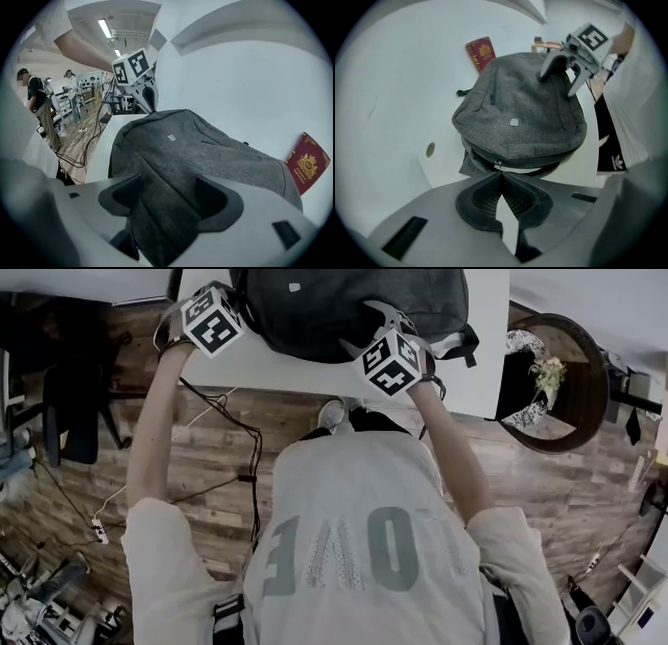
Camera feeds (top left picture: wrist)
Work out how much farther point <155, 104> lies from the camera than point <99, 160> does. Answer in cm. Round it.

11

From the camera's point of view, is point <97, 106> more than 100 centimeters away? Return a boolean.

True

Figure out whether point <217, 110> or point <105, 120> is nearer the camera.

point <217, 110>

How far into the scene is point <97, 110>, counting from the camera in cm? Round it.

247

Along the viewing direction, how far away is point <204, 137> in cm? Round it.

18

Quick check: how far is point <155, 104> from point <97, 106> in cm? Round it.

389

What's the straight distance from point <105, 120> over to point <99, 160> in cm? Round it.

112

